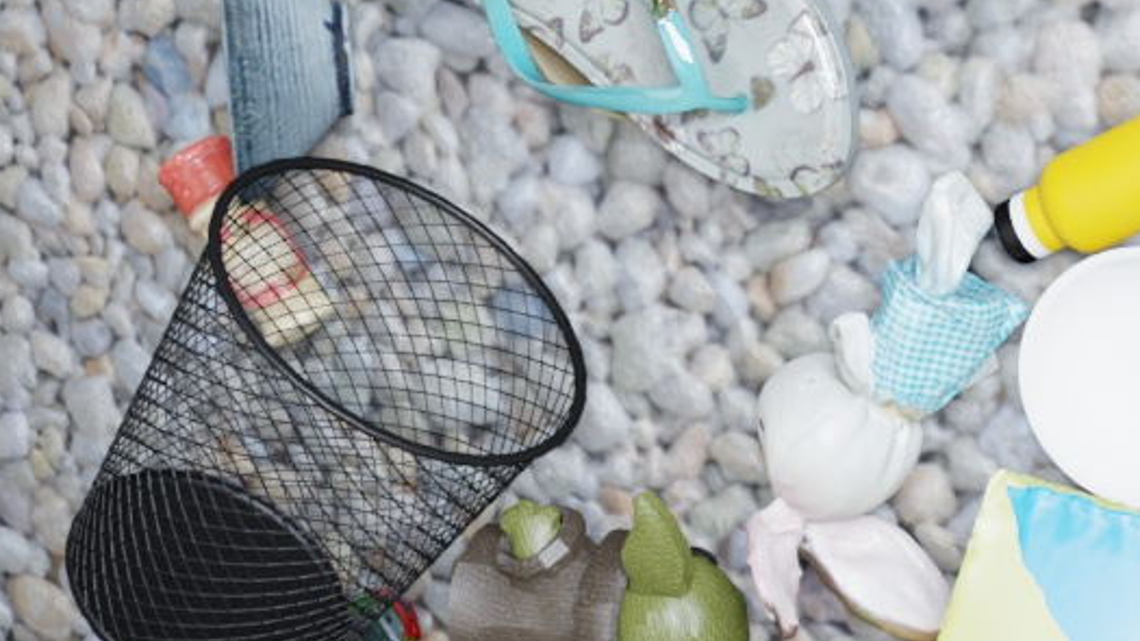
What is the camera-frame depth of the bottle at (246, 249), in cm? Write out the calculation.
Edges: (185, 146), (309, 334)
True span across the view ≈ 11.4 cm
Apparent span = sqrt((309 - 185)^2 + (334 - 146)^2) = 225 px
Focal length ≈ 1990 px
Distance from the camera = focal length * true span / apparent span = 1990 * 11.4 / 225 = 100.8 cm
